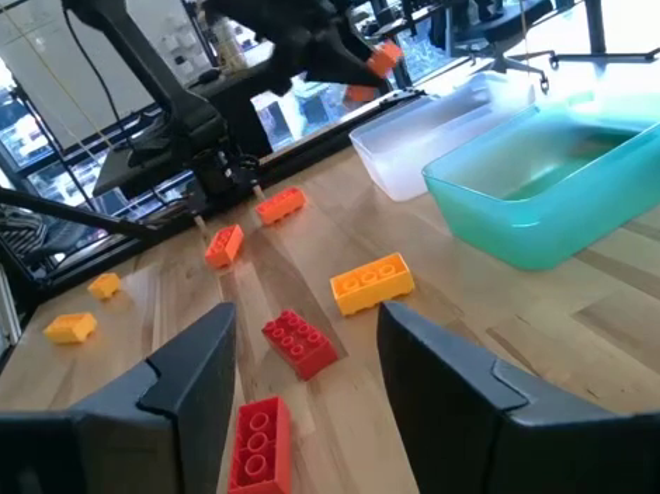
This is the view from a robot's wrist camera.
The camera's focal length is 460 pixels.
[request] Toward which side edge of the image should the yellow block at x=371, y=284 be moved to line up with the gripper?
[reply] Left
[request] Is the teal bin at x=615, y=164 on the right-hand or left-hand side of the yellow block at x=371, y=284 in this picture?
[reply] Right
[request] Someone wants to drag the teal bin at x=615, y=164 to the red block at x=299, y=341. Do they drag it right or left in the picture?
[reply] Left
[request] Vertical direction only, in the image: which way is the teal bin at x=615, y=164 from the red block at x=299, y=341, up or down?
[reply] Up
